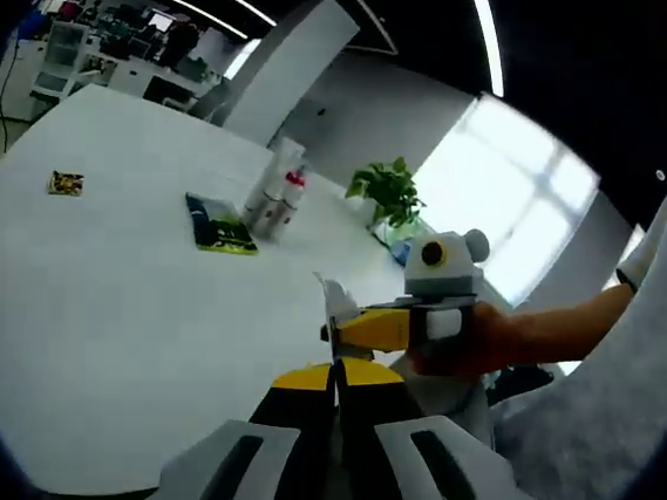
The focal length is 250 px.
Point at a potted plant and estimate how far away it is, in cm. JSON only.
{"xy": [385, 183], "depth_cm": 112.5}
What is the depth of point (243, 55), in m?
3.854
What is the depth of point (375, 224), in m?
1.160
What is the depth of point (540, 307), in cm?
164.8
